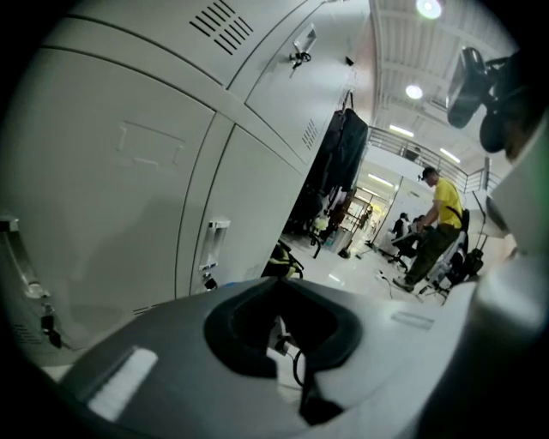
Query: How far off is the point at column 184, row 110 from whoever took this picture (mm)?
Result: Around 95 millimetres.
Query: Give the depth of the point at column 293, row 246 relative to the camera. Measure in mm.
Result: Maybe 1094 millimetres.
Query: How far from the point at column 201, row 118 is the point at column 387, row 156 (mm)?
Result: They're about 4347 millimetres apart.
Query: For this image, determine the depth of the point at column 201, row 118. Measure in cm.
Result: Depth: 11.3 centimetres.
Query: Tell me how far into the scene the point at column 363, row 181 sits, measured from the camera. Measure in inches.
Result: The camera is 124.4 inches from the point at column 363, row 181.
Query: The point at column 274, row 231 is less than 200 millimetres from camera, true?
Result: no
